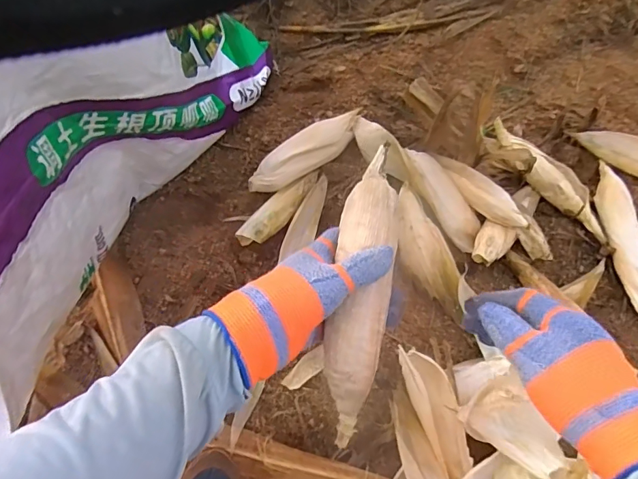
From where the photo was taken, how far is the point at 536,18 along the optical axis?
105.0 cm

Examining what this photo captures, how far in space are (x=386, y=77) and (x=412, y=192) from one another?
0.906 feet

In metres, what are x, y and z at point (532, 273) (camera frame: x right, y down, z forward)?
(0.365, 0.059, 0.770)

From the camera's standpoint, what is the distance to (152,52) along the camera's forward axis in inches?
23.75

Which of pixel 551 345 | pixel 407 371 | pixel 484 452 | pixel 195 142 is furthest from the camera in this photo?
pixel 195 142

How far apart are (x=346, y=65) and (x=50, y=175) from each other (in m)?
0.715

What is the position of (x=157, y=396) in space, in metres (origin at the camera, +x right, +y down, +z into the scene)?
(-0.093, 0.090, 0.259)

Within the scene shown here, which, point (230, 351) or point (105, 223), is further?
point (105, 223)

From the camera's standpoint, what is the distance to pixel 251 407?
0.688 metres

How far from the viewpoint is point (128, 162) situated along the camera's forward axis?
2.414 ft

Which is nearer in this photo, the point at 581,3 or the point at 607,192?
the point at 607,192

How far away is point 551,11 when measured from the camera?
106.5 cm

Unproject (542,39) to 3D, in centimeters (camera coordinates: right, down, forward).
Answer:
(51.0, -45.6, 102.5)

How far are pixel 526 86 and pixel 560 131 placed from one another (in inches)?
5.69

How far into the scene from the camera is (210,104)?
77.2 cm

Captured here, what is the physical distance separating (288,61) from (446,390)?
2.593 feet

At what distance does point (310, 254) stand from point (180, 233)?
52.2cm

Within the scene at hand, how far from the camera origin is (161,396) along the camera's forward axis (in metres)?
0.260

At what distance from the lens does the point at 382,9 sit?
44.50 inches

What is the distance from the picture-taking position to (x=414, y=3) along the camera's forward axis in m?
1.130

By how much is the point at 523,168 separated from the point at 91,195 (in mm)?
756

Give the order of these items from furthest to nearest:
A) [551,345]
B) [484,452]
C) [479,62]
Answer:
[479,62] > [484,452] > [551,345]

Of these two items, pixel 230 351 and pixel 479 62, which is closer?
pixel 230 351
